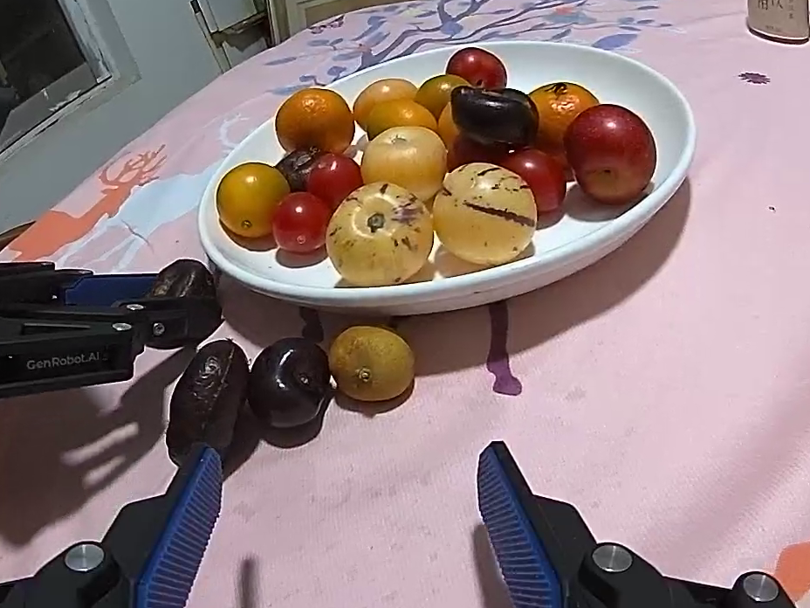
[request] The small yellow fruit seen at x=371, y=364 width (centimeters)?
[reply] 2.8 cm
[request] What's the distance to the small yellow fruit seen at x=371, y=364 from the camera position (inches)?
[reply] 6.9 in
